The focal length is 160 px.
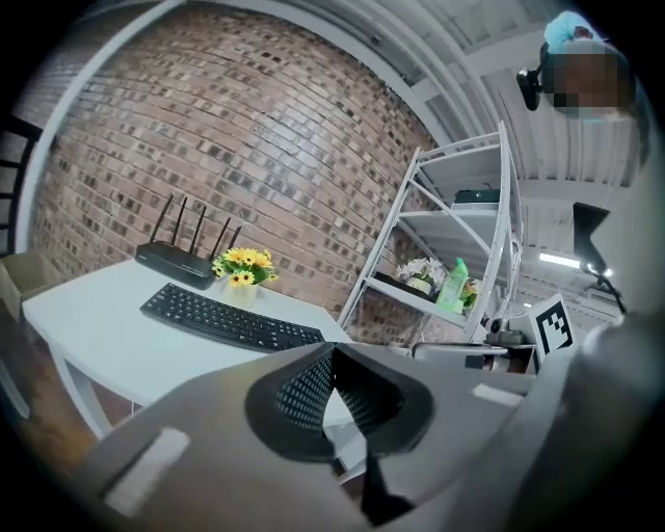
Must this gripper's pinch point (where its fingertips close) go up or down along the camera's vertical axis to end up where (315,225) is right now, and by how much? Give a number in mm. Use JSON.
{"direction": "up", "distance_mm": 246}

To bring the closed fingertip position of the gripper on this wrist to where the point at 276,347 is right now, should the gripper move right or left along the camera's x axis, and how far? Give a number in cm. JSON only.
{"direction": "left", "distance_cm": 12.4}

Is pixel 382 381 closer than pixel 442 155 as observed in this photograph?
Yes

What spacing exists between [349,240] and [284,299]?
45.6 cm

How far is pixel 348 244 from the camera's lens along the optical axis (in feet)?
2.775

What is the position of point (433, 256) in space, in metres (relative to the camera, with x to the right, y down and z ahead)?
(0.822, -0.074, 1.114)

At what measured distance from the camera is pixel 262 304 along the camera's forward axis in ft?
1.737

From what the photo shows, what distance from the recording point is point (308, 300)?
813 mm

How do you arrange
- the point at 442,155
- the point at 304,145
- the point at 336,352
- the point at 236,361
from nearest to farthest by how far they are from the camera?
1. the point at 336,352
2. the point at 236,361
3. the point at 304,145
4. the point at 442,155

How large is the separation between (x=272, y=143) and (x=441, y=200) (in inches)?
47.99

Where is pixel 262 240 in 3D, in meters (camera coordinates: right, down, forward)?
(-0.301, -0.111, 0.664)

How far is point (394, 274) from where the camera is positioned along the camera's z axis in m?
1.036

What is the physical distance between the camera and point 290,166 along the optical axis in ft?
2.111

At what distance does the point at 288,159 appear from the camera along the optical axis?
2.073 ft

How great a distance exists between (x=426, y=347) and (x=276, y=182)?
2.485 feet

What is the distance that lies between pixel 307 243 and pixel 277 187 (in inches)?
11.53

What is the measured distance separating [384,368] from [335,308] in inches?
33.25

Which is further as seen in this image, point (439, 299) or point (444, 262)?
point (444, 262)

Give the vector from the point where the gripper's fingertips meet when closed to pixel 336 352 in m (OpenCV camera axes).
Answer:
(-0.004, 0.009, -0.006)

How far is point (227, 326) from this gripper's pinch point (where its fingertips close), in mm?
295

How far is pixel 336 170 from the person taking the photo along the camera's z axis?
2.408 feet

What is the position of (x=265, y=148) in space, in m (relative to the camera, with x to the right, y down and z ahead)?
(-0.289, -0.527, 0.579)

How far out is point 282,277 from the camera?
734mm

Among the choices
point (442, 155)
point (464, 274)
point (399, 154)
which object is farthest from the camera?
point (442, 155)

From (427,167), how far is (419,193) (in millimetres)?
196

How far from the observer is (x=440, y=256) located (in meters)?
1.118
